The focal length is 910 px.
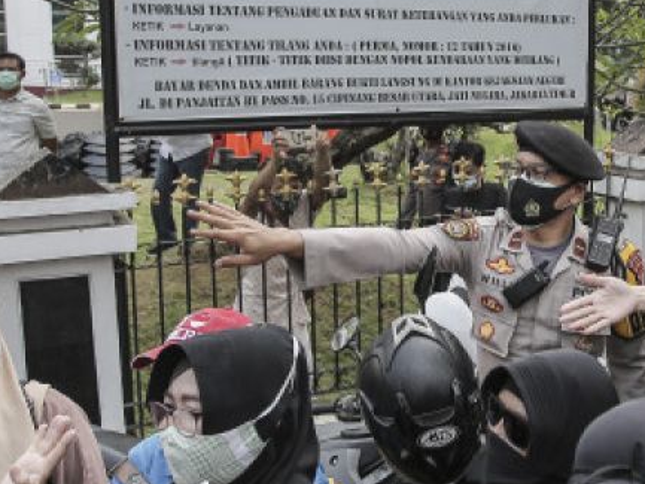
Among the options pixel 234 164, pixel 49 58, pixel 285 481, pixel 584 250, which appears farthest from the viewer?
pixel 49 58

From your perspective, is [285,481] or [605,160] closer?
[285,481]

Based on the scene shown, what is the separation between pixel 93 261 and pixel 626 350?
242 centimetres

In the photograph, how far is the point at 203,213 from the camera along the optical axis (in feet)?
10.5

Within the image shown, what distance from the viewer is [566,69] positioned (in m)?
4.15

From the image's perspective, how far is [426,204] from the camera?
754cm

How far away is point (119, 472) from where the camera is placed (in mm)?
2553

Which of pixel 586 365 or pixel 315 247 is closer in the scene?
pixel 586 365

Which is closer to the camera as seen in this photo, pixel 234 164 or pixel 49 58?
pixel 234 164

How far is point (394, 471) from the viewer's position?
272 cm

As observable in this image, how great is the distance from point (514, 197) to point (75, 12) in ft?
11.3

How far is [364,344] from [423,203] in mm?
1808

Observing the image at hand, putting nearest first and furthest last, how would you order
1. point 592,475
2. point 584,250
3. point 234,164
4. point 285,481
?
1. point 592,475
2. point 285,481
3. point 584,250
4. point 234,164

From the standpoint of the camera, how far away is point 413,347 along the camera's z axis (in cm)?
248

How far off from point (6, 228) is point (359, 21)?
176 centimetres

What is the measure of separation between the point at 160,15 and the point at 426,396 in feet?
6.09

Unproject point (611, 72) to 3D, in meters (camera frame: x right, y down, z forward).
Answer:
(1.91, -1.12, 5.71)

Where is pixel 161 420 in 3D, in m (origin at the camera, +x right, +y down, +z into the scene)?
(-0.52, 0.60, 3.31)

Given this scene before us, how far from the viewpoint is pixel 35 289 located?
4355 millimetres

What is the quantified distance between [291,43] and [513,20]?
108cm

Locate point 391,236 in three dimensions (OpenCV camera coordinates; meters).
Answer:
(0.27, -0.02, 3.43)

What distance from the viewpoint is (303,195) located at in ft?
16.0

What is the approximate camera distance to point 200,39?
11.6 feet
